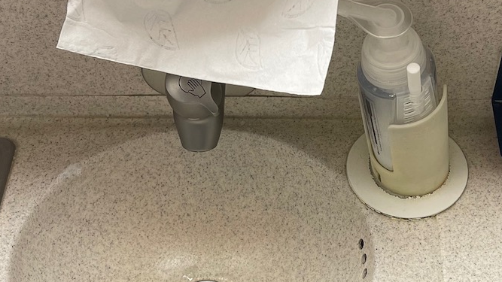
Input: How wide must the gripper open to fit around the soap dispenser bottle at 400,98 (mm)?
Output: 62 millimetres
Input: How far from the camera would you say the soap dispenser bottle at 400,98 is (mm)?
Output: 715 millimetres
